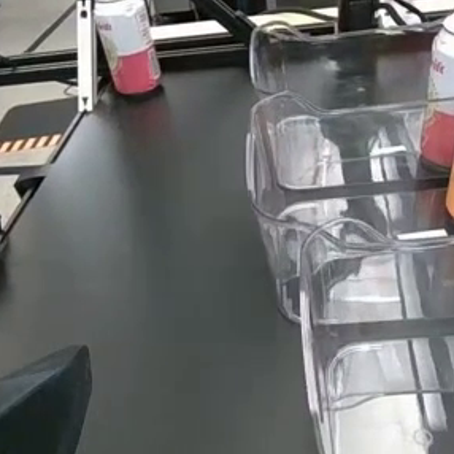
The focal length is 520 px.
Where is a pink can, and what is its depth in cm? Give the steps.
Location: (121, 11)
Endpoints: (103, 46), (149, 34)
Size in pixels = √((149 - 103)² + (46 - 34)²) = 48 px
Real size ≈ 6.3 cm
Depth = focal length × real size / size in pixels = 520 × 6.3 / 48 = 68.2 cm
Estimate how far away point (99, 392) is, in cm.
36.2
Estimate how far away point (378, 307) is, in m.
0.377
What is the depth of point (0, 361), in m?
0.398
